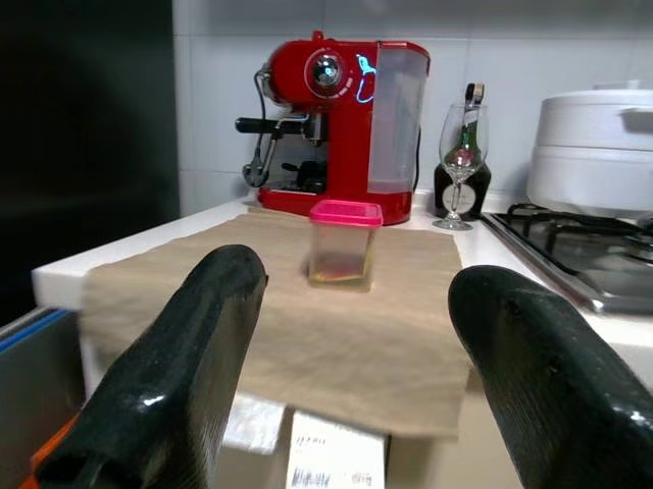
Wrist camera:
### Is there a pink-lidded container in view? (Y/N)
Y

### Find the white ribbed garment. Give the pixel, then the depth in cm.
can't see any white ribbed garment

